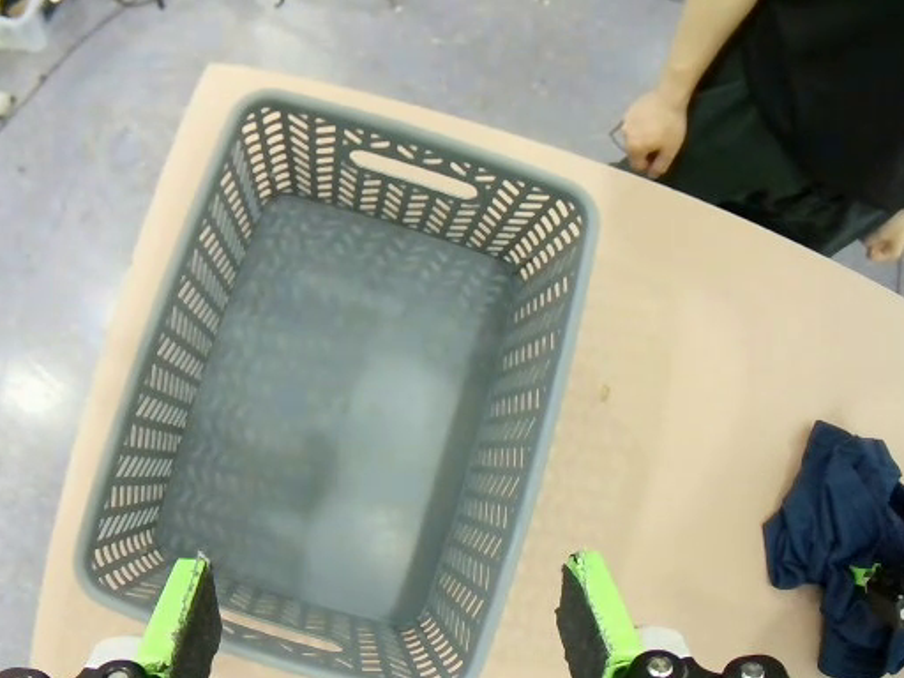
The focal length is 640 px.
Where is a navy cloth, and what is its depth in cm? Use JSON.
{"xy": [848, 514], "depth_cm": 39.6}
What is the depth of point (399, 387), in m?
0.455
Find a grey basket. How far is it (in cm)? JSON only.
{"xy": [341, 399], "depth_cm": 45.2}
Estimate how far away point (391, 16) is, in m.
1.466
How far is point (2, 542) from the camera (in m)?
1.234
